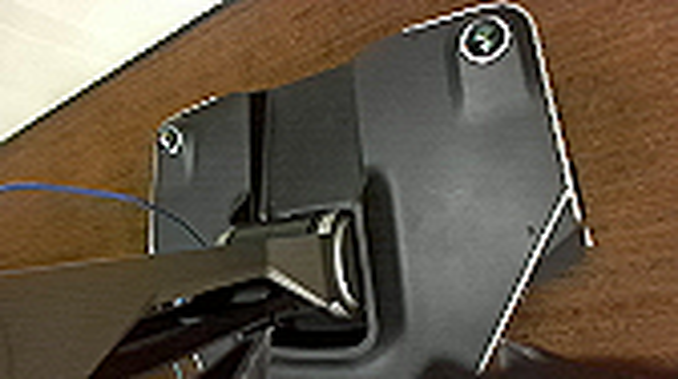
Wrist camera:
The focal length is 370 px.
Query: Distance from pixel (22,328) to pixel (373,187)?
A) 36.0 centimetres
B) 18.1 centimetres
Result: A) 36.0 centimetres
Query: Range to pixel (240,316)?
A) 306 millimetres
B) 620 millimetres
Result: A) 306 millimetres
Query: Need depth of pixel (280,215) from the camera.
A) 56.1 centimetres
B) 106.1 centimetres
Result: A) 56.1 centimetres
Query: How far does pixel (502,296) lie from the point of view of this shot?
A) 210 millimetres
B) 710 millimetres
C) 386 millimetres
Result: C) 386 millimetres
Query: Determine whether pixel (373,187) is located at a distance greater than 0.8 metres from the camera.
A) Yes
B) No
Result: B) No
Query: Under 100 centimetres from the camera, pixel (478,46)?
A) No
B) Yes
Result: B) Yes
